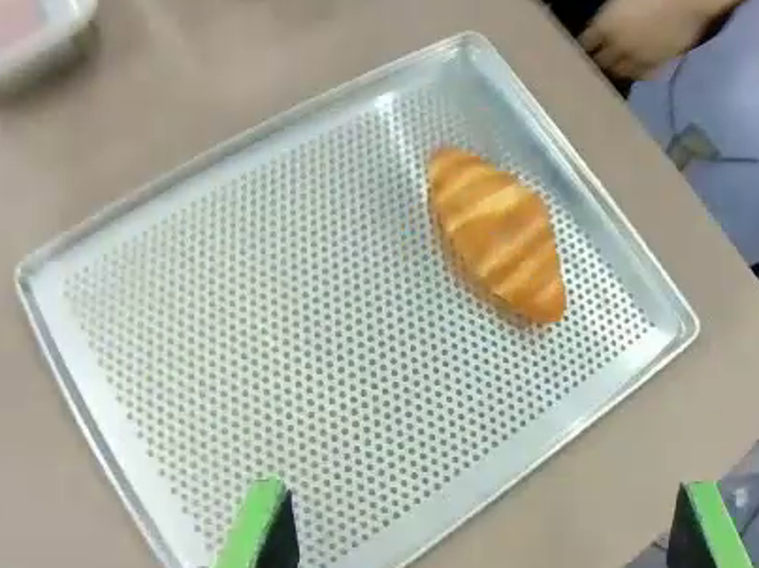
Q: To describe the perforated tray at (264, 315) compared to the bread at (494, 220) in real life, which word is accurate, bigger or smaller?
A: bigger
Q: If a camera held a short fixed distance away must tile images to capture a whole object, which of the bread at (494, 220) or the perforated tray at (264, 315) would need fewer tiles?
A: the bread
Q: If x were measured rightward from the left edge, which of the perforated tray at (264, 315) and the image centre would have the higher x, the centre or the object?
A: the centre
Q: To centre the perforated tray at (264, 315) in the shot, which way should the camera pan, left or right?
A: left
